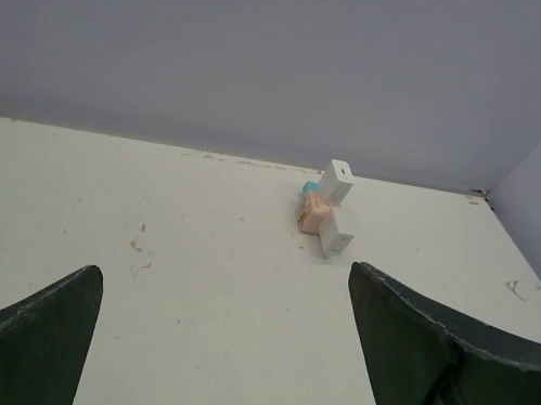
Please compare the spot at [360, 125] and the plug at [337, 180] and say which is nearer to the camera.

The plug at [337, 180].

What depth would a depth sensor at the camera report for the spot at [454, 349]?

8.0cm.

Need depth of the spot at [268, 73] from the camera.

72.4cm.

For this image, determine the depth of the spot at [342, 363].

57.7cm.

what is distance of the spot at [484, 61] to the camera

78.6cm.

what is distance of the spot at [466, 7] to the camera

70.0cm.

